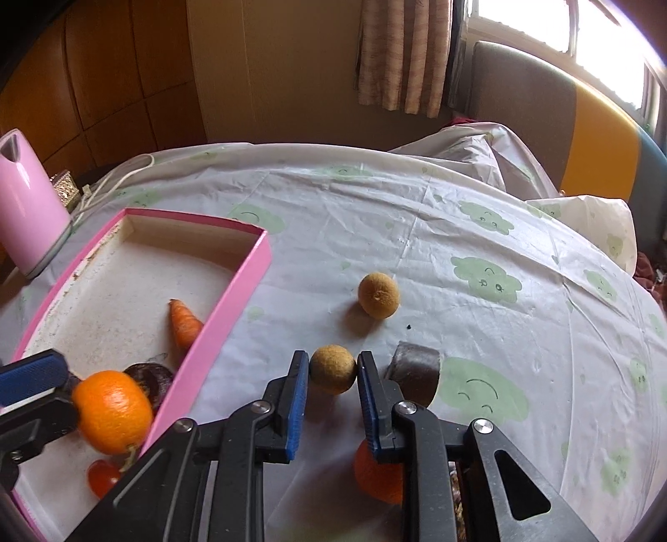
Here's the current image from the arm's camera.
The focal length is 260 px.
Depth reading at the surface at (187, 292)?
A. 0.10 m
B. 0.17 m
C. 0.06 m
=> B
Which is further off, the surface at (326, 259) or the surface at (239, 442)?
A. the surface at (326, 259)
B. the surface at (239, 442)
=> A
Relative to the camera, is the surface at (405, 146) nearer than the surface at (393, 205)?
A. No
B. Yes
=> A
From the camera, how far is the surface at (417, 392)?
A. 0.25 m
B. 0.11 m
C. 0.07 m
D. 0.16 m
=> B
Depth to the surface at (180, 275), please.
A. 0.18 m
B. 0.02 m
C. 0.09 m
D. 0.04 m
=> A
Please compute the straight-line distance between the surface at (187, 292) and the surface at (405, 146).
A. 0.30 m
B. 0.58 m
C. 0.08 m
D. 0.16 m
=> B
